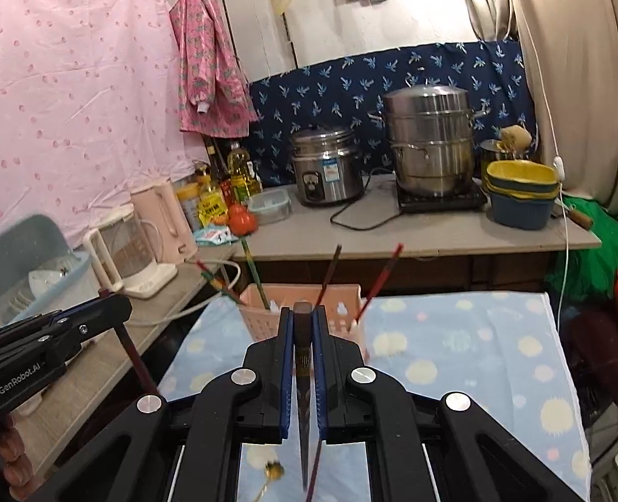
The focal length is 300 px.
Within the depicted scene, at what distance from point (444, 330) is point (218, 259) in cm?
60.0

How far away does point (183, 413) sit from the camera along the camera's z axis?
0.067m

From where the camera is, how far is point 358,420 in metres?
0.066

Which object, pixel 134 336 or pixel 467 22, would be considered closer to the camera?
pixel 134 336

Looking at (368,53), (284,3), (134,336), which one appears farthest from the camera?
(368,53)

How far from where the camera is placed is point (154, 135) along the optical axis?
3.416 ft

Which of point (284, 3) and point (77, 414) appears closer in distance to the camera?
point (77, 414)

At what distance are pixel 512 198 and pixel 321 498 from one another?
75.4cm

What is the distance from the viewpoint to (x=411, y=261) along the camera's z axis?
836 millimetres

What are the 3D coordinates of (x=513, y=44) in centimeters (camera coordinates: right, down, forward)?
(79.1, -78.3, 76.5)

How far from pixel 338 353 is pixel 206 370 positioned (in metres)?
0.526

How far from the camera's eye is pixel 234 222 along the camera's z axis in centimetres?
97.7

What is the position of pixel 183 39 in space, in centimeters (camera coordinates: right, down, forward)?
(-52.5, -88.8, 97.2)

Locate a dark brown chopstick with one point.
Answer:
(303, 428)

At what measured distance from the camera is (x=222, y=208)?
107.2cm

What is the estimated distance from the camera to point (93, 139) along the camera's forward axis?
29.52 inches

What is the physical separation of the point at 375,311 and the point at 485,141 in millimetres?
780

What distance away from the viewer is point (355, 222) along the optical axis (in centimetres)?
91.9
